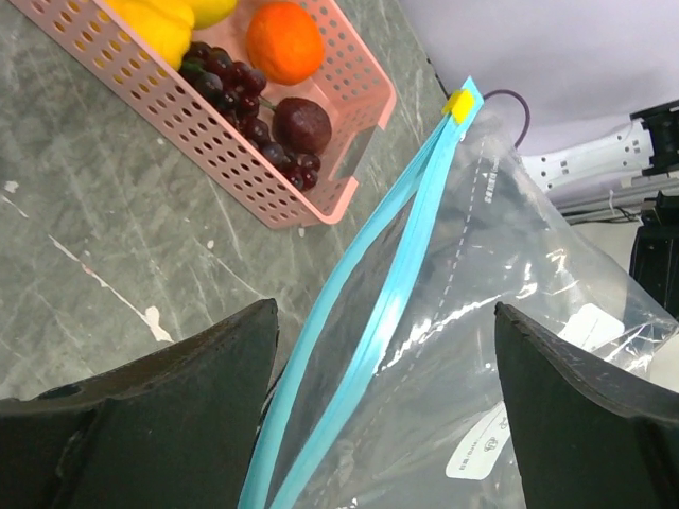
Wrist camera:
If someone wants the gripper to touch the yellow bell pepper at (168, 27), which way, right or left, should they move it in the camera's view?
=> left
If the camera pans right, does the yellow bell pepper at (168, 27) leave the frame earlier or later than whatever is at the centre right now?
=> earlier
